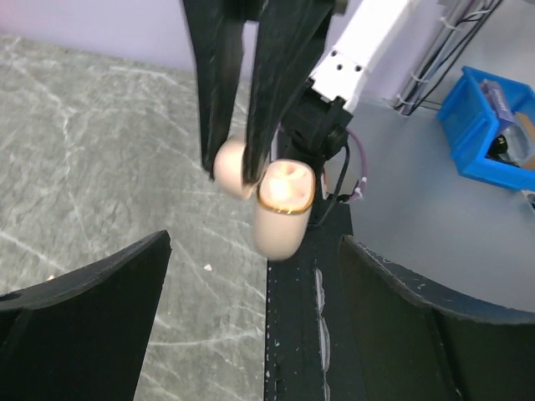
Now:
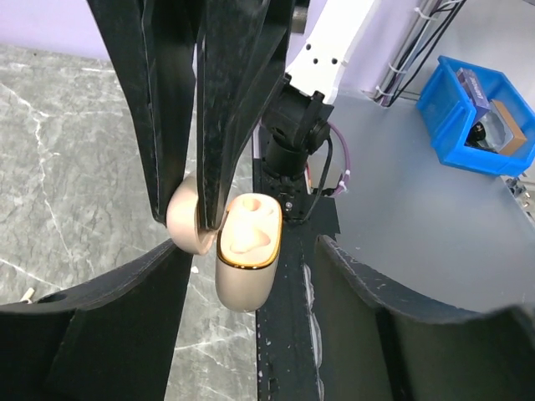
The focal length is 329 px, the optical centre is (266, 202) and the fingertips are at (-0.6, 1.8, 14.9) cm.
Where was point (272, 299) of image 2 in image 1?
[282, 302]
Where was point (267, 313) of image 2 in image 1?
[278, 315]
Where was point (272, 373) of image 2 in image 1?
[279, 374]
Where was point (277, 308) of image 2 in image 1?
[287, 311]
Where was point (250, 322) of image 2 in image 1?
[260, 322]
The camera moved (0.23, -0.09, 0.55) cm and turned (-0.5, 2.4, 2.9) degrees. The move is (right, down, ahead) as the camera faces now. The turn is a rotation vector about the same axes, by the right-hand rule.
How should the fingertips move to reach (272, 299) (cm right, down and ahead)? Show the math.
In image 1: (282, 302)
Lens distortion: small
With the camera's turn undone = (282, 302) rotated by (0.5, -2.4, -2.9) degrees = (273, 298)
Parallax in x = 273 - 272 = 1 px, too small to triangulate
Depth: about 38.5 cm
Right of the camera = (x - centre x) * depth / focal length = (272 - 266) * 38.5 / 329 = 0.7 cm
Down from the camera = (y - centre y) * depth / focal length = (299 - 202) * 38.5 / 329 = 11.4 cm
Offset = (right, down, depth) - fingertips = (0.7, 11.4, 38.5) - (-0.6, 1.8, 14.9) = (1.3, 9.6, 23.6) cm
Would the fingertips close on that exact spot? no
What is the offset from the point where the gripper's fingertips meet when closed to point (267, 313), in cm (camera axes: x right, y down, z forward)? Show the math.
In image 1: (278, 315)
Lens distortion: small
With the camera's turn undone = (278, 315) rotated by (0.5, -2.4, -2.9) degrees = (270, 311)
Parallax in x = 270 - 267 = 3 px, too small to triangulate
Depth: about 37.3 cm
Right of the camera = (x - centre x) * depth / focal length = (267 - 266) * 37.3 / 329 = 0.1 cm
Down from the camera = (y - centre y) * depth / focal length = (313 - 202) * 37.3 / 329 = 12.6 cm
Offset = (right, down, depth) - fingertips = (0.1, 12.6, 37.3) - (-0.6, 1.8, 14.9) = (0.7, 10.8, 22.4) cm
Would the fingertips close on that exact spot? no
